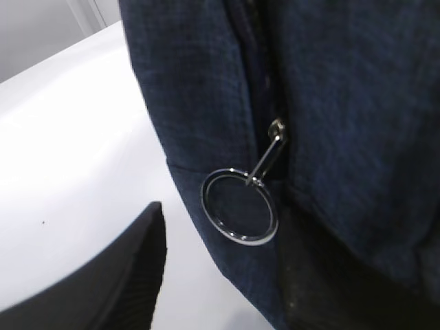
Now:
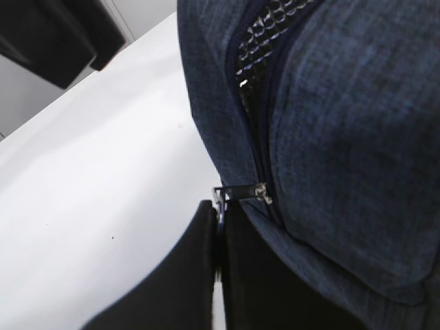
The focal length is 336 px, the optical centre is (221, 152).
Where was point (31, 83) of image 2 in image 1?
out of view
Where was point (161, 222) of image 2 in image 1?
[106, 211]
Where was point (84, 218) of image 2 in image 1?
[17, 203]
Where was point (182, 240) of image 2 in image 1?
on the gripper
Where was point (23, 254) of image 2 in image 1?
out of view
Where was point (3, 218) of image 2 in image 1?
out of view
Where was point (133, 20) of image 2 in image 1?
[106, 12]
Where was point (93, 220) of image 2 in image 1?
[27, 206]
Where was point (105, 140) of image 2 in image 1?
[56, 123]
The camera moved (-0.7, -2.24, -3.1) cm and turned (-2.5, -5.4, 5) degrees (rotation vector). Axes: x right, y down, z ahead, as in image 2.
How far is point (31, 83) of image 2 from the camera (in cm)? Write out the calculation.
Same point in image 1: out of view, so can't triangulate
Depth by eye ≈ 94.4 cm
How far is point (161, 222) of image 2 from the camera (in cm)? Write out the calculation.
Same point in image 1: (106, 211)
Lens distortion: small
Corrected for the turn = (106, 211) rotated by (2.5, 5.4, -5) degrees = (146, 203)
Parallax in y = 203 - 222 = -19 px
Pixels from centre = 203 - 152 = 51 px
Depth = (focal length * move down - pixels from centre * move ahead) / parallax = (336 * (-2.24) - 51 * (-3.1)) / (-19) = (-752.64 - (-158.1)) / (-19) = -594.54 / (-19) = 31.3 cm
